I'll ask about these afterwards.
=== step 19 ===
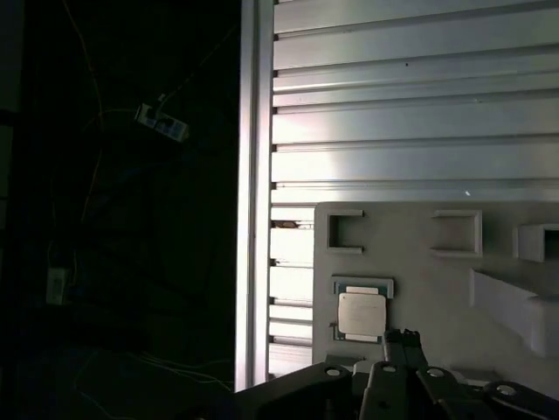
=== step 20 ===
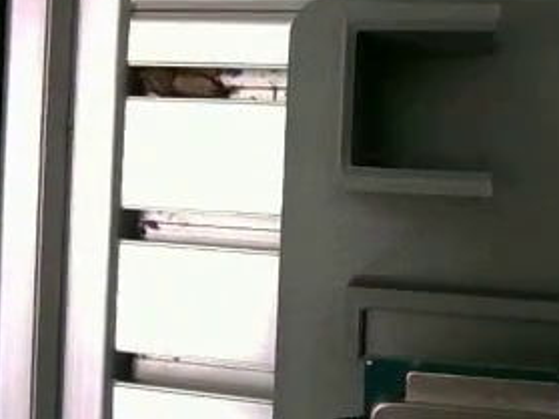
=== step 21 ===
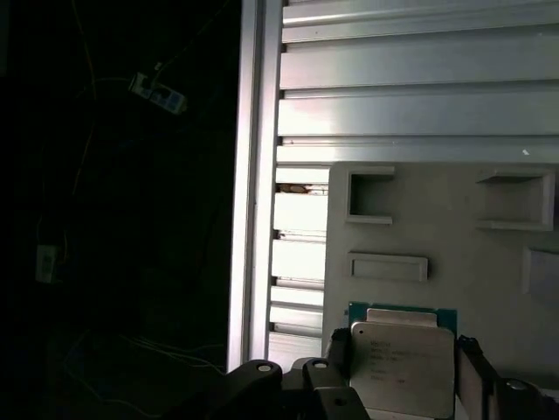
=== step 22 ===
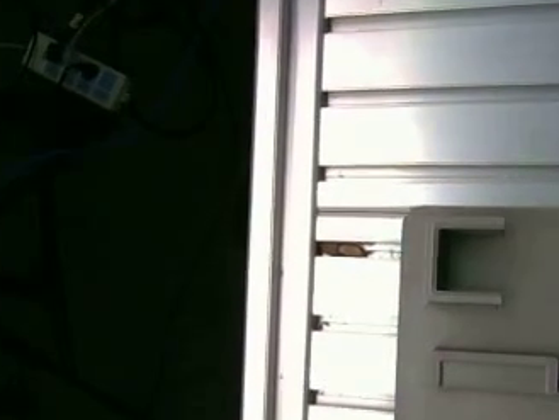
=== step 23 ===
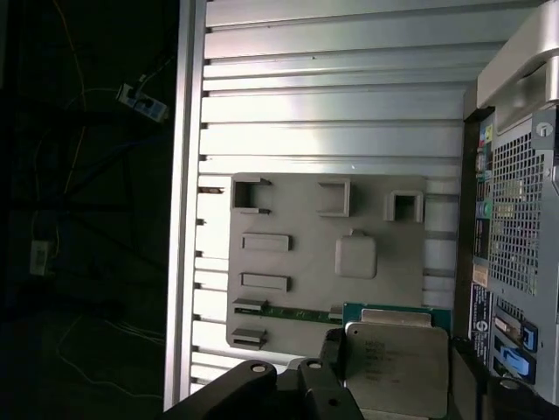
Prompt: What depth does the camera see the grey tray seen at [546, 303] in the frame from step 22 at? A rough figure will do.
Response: 32cm

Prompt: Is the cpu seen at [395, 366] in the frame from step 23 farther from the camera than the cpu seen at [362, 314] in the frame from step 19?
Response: no

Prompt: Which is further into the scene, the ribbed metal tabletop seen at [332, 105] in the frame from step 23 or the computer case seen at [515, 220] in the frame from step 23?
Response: the ribbed metal tabletop

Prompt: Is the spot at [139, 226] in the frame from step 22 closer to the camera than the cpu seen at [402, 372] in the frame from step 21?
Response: no

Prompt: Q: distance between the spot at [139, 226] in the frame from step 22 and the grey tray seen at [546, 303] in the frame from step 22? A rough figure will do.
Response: 103cm

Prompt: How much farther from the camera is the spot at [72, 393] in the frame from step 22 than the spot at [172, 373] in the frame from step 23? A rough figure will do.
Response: 84cm

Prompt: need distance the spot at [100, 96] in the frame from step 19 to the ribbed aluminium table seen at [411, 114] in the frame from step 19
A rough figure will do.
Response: 139cm

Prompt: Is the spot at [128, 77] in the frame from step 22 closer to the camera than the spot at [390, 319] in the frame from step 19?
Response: no

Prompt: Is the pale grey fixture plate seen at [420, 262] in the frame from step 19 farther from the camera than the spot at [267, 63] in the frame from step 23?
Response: no

